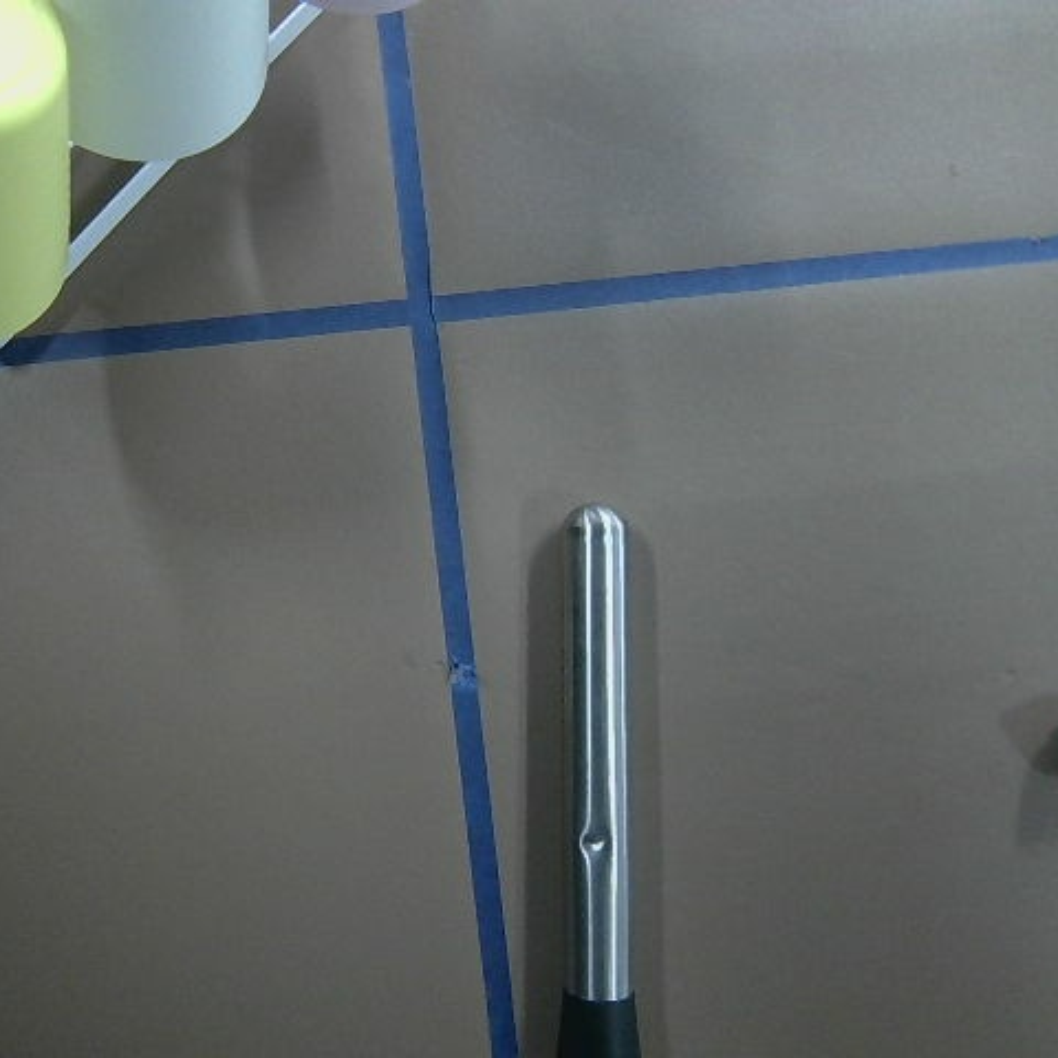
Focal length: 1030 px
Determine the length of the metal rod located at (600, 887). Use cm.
I'd say 17.2 cm.

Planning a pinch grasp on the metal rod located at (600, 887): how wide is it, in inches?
About 0.8 in, judging by the image.

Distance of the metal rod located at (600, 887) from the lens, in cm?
Estimated at 35.8 cm.

